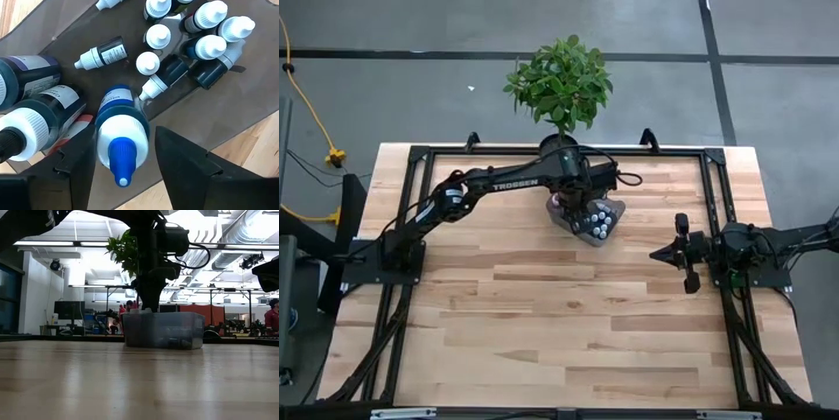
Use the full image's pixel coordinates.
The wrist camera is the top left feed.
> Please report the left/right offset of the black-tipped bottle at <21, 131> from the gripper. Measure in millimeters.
58 millimeters left
